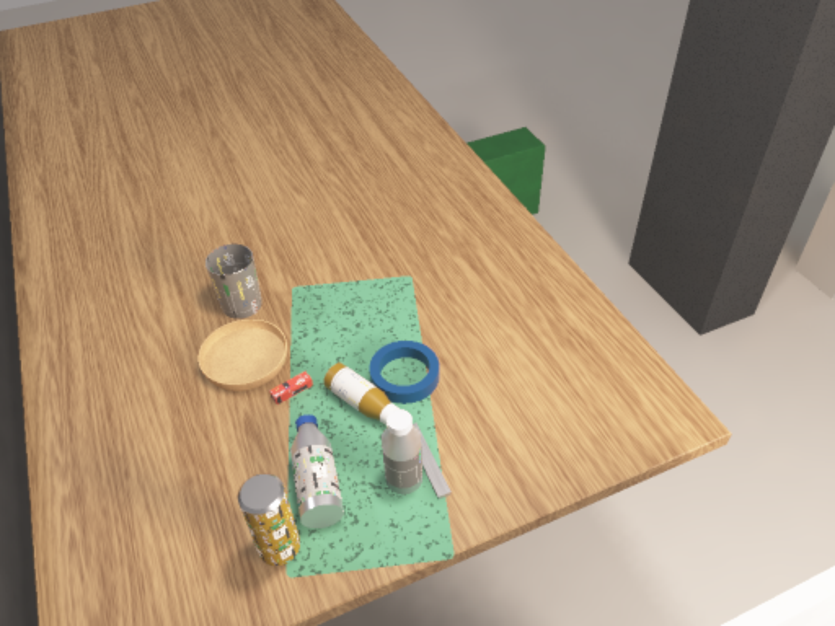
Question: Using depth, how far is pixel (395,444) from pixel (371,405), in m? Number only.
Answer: 0.140

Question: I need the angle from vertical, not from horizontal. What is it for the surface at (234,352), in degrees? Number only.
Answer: 90

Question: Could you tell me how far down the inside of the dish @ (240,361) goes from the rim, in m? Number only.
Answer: 0.017

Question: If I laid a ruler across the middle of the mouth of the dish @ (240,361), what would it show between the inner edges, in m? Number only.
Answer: 0.133

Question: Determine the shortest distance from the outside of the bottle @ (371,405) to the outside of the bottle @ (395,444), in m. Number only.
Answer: 0.053

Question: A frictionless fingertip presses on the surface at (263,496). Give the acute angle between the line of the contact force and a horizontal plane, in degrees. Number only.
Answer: 90

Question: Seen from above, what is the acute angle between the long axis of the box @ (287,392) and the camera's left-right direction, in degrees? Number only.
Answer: 36

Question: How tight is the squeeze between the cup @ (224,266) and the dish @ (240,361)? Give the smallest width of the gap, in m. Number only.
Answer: 0.025

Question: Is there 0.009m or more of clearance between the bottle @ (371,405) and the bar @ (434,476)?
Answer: yes

